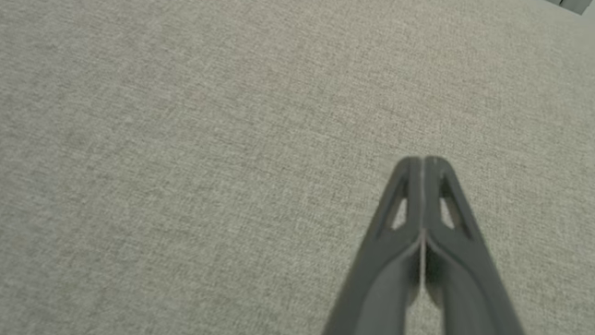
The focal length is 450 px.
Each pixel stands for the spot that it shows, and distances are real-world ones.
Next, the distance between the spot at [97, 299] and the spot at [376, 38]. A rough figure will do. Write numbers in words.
seven inches
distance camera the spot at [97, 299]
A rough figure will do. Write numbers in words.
six inches
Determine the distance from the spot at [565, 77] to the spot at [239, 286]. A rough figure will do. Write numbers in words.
ten inches
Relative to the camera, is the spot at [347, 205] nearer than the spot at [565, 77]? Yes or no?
yes
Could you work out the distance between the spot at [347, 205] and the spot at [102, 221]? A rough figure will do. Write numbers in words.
three inches
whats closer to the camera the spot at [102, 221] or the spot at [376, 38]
the spot at [102, 221]
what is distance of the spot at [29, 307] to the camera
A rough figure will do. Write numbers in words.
six inches
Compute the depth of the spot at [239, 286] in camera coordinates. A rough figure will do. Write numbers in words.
six inches
